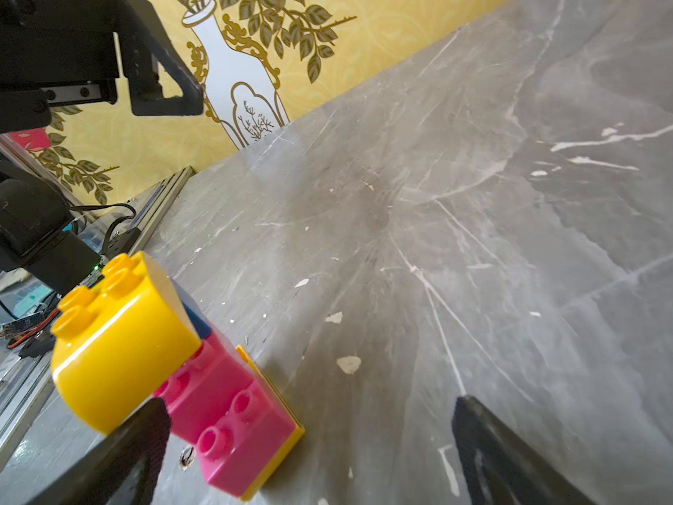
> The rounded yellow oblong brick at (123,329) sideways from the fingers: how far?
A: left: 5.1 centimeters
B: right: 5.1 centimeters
A
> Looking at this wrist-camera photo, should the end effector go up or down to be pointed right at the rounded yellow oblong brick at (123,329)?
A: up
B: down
A
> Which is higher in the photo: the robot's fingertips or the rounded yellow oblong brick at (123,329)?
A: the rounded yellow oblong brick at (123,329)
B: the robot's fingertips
A
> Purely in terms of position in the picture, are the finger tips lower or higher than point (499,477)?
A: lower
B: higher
B
